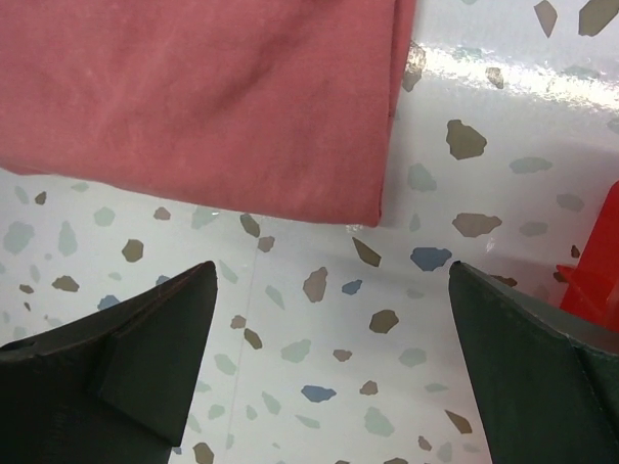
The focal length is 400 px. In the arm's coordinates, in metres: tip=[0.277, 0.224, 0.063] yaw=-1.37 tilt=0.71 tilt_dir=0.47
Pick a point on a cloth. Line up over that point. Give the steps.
Cloth: at (237, 91)
Spot straight below the gripper: (356, 241)
Error right in the picture ≈ -0.048 m
Error up in the picture ≈ 0.070 m
Picture right, in the arm's axes = (cos(yaw), sin(yaw)) = (cos(-1.37), sin(-1.37)) = (0.199, -0.980)
Picture up, in the arm's axes = (-sin(yaw), cos(yaw)) = (0.980, 0.199)
Move = error right * picture right + error up * picture up = -0.048 * (0.199, -0.980) + 0.070 * (0.980, 0.199) = (0.059, 0.061) m
Goal = tip + move = (0.277, 0.224) + (0.059, 0.061) = (0.336, 0.285) m
Length of the move = sqrt(0.059^2 + 0.061^2) = 0.085 m
Already lined up (within 0.02 m)? 0.085 >= 0.02, so no
